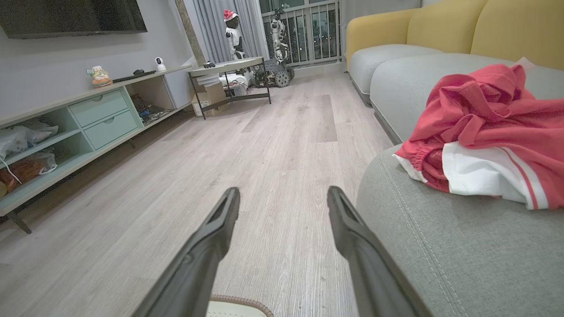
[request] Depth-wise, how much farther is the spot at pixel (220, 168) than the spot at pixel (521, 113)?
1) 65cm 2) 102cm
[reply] 2)
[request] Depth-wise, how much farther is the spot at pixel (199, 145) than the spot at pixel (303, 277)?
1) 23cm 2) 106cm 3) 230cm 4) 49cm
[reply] 2)
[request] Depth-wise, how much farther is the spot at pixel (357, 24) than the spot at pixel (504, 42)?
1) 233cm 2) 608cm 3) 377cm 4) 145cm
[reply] 4)
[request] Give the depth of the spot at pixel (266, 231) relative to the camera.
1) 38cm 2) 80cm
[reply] 2)
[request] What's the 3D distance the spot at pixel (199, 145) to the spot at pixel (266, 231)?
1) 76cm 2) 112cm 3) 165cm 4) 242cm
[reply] 2)
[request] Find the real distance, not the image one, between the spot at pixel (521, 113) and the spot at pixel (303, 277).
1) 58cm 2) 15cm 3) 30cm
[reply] 1)
